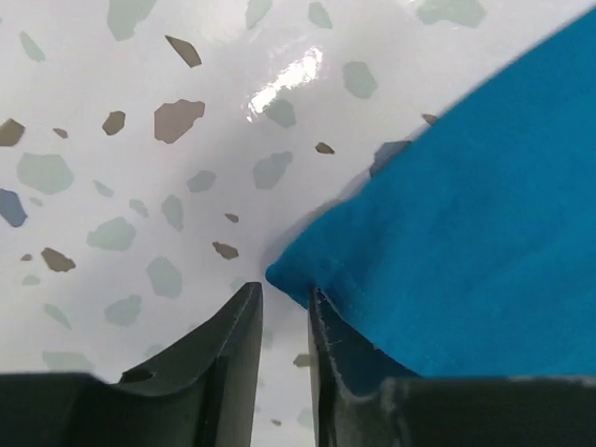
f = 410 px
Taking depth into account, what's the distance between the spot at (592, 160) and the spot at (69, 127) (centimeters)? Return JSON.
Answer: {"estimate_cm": 17.3}
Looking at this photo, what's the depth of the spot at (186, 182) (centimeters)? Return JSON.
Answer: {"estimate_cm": 14.7}
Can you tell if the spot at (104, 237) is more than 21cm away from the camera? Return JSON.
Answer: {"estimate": false}
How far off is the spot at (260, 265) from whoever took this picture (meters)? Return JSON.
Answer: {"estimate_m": 0.158}
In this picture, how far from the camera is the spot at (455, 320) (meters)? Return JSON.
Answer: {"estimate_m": 0.153}
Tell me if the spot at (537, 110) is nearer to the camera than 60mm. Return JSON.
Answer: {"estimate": false}
